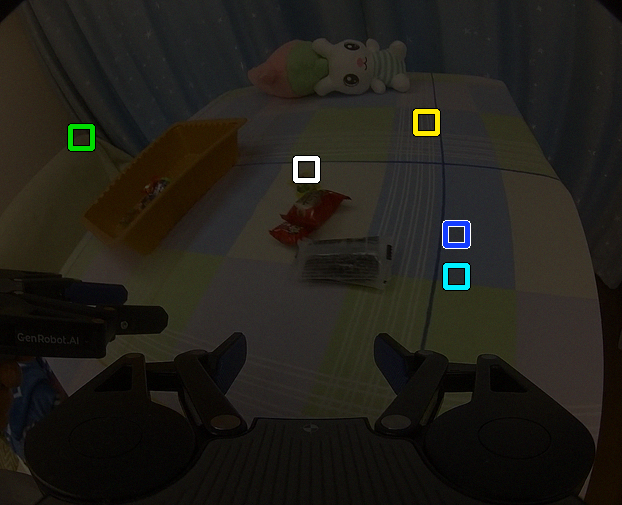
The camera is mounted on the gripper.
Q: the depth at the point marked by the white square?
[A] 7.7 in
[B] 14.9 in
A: B
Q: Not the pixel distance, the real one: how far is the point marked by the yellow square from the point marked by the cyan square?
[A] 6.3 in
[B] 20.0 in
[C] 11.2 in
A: C
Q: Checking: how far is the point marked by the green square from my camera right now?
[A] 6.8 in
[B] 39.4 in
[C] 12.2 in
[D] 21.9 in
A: B
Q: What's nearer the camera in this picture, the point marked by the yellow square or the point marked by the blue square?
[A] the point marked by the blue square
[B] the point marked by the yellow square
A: A
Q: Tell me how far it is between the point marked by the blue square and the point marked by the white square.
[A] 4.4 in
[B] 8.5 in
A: B
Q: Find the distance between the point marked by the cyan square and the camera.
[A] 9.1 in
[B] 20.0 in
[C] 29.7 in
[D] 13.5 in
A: A
